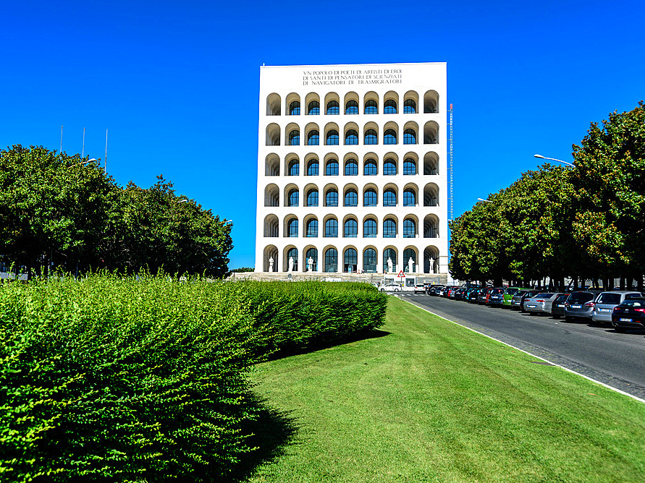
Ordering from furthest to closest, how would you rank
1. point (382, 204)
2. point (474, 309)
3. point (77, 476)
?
1. point (382, 204)
2. point (474, 309)
3. point (77, 476)

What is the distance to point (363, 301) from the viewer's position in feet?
48.4

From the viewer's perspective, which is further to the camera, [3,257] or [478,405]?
[3,257]

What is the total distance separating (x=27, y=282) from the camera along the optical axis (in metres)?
4.69

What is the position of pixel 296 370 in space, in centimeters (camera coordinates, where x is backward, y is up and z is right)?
(-960, -271, -55)

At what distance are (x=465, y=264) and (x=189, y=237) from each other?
107ft

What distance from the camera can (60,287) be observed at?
177 inches

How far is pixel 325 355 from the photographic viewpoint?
37.8 ft

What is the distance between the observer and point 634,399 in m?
7.54

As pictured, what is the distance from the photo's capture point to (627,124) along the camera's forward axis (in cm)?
2481

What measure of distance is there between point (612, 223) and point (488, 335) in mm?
13677

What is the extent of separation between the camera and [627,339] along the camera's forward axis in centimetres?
1690

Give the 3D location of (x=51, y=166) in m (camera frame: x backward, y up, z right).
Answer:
(-23.13, 3.85, -13.93)

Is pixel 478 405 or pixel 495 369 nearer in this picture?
pixel 478 405

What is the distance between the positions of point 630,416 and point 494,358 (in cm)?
424

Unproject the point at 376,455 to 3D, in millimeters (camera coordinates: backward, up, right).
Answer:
(-5073, -2366, 596)

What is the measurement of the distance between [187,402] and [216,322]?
2.90 ft

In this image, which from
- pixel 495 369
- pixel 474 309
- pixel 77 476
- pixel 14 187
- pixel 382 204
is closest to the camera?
pixel 77 476

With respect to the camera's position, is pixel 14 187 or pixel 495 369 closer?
pixel 495 369

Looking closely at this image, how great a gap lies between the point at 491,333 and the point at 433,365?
341 inches

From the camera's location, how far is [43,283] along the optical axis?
4.73 meters

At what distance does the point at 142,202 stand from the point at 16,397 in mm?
32713

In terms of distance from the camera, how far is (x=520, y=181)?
45.8 metres
